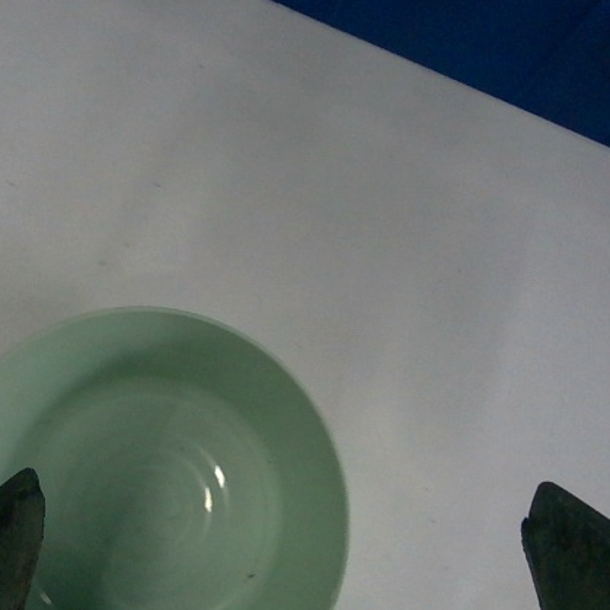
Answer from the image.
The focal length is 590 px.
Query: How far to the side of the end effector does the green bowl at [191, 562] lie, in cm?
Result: left: 2.5
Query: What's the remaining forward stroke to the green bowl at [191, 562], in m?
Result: 0.065
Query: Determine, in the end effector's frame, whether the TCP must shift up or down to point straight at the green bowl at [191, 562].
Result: down
